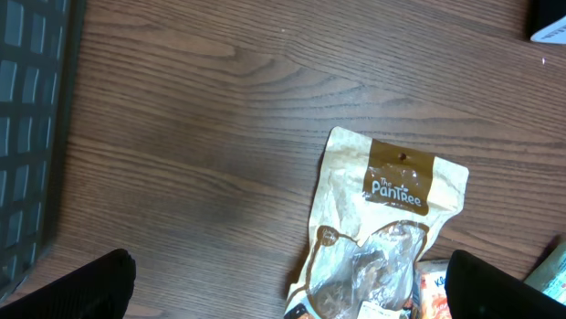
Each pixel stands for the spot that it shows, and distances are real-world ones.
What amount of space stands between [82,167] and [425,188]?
0.341 meters

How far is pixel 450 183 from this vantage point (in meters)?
0.302

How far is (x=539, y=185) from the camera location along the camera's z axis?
1.044ft

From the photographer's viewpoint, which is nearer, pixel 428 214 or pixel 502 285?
pixel 502 285

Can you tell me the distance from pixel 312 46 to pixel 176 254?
0.253 metres

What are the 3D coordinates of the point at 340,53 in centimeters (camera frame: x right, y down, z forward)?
(5.7, -10.4, 29.2)

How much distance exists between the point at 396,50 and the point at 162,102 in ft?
0.775

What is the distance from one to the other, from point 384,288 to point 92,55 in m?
0.365

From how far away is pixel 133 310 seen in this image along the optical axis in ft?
1.031

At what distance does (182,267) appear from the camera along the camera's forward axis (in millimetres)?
311

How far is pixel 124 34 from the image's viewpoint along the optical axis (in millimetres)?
280

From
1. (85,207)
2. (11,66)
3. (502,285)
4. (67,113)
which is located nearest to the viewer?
(502,285)

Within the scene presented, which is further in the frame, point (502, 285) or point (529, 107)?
point (529, 107)

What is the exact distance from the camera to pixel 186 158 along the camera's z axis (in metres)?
0.297

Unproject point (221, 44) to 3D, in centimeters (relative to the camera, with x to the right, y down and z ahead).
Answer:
(-5.9, -11.0, 28.6)

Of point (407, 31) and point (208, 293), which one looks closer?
point (407, 31)

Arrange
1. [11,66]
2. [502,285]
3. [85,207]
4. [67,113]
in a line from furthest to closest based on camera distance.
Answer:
[85,207]
[67,113]
[11,66]
[502,285]

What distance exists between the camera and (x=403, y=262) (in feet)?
0.984

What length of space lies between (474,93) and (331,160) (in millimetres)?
165

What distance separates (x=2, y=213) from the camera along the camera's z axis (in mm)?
206

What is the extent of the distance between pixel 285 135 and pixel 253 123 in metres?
0.034

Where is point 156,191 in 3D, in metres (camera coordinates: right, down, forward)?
(-0.127, 0.032, 0.299)

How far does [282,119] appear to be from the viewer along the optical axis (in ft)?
0.974
